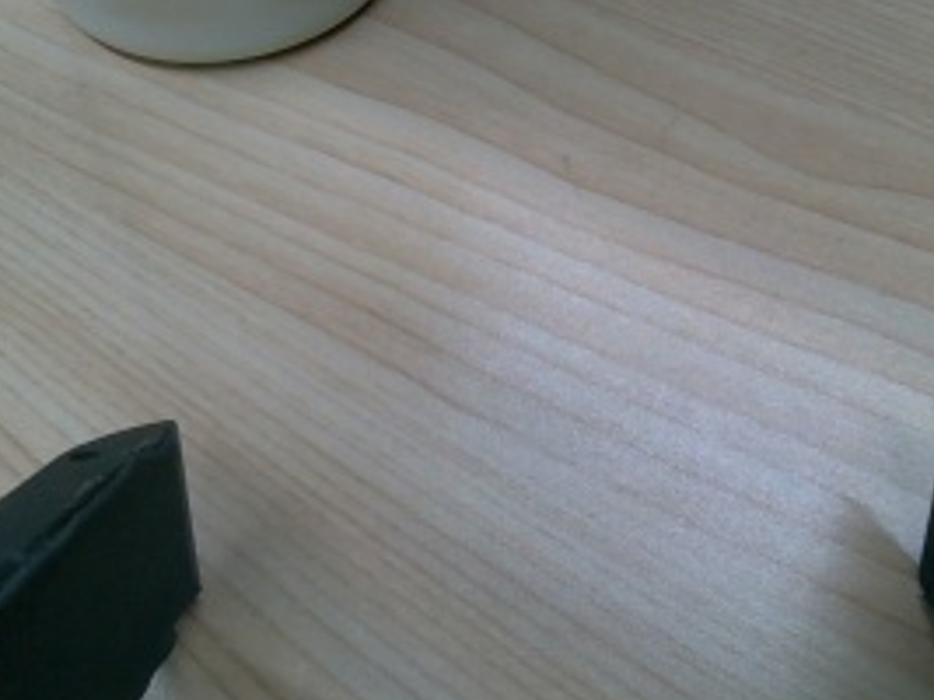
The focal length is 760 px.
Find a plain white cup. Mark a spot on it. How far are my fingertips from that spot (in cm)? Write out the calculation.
Where the fingertips would meet: pixel (552, 432), depth: about 11.2 cm
Plain white cup: pixel (190, 15), depth: about 12.7 cm
Ahead = object depth - fingertip depth = 12.7 - 11.2 = 1.5 cm
Right of the fingertips: about -5.9 cm
Down from the fingertips: about -6.9 cm
Straight-line distance = sqrt(ahead^2 + right^2 + down^2) = sqrt(1.5^2 + (-5.9)^2 + (-6.9)^2) = 9.2 cm
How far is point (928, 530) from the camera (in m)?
0.09
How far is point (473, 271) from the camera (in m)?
0.12
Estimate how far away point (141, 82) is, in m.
0.14
